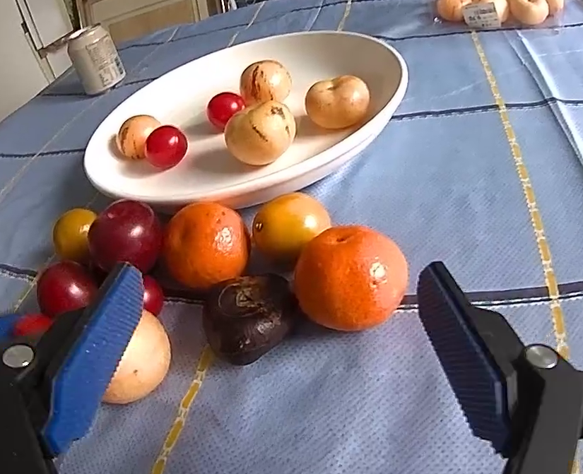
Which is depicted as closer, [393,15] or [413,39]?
[413,39]

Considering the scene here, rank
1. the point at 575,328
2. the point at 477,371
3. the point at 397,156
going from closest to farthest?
1. the point at 477,371
2. the point at 575,328
3. the point at 397,156

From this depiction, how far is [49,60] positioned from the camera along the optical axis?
140.3 centimetres

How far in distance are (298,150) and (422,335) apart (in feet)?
0.526

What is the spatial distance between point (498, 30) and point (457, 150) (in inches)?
8.71

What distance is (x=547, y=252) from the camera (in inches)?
7.36

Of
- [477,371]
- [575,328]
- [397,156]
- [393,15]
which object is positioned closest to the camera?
[477,371]

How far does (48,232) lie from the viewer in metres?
0.309

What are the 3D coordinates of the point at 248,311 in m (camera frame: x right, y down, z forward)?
(-0.019, 0.033, 0.189)

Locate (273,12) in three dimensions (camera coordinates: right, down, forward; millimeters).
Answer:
(-27, -338, 595)

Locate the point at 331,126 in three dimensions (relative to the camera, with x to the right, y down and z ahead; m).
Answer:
(0.028, -0.075, 0.288)

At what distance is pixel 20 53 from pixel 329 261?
1638mm

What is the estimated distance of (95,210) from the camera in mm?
317

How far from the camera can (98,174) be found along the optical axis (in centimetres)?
28.6

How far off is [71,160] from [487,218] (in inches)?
15.01

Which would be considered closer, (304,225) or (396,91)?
(304,225)

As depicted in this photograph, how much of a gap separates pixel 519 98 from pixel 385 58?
111 millimetres

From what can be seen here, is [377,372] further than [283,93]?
No

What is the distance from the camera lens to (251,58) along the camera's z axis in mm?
406

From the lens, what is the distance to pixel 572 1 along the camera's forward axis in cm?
38.8

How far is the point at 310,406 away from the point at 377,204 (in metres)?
0.124

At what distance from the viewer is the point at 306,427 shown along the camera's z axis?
0.163 m

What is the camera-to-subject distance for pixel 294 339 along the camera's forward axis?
196mm
